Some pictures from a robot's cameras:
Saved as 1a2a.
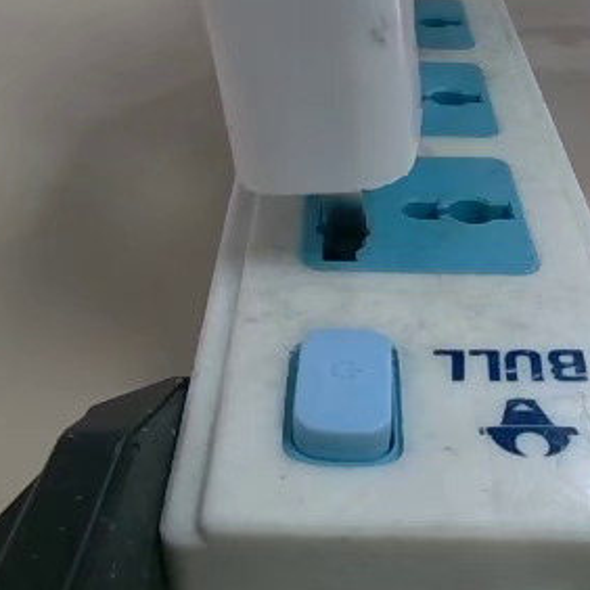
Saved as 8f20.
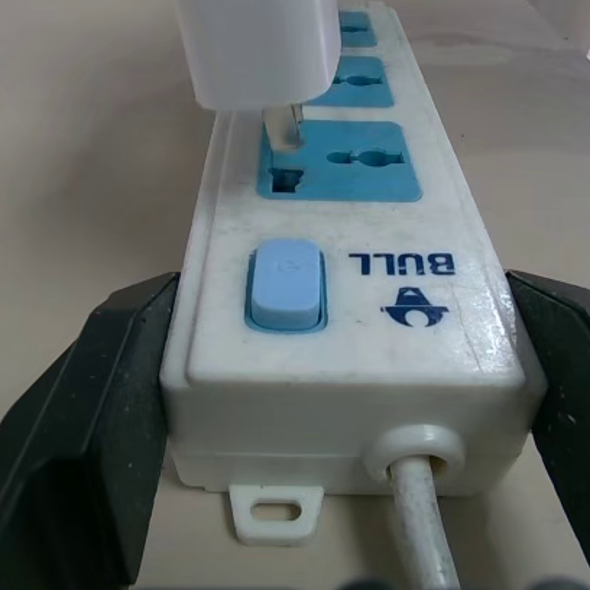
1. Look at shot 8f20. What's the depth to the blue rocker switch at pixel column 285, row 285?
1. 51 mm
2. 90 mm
2
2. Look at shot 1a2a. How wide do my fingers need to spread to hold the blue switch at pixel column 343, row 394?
12 mm
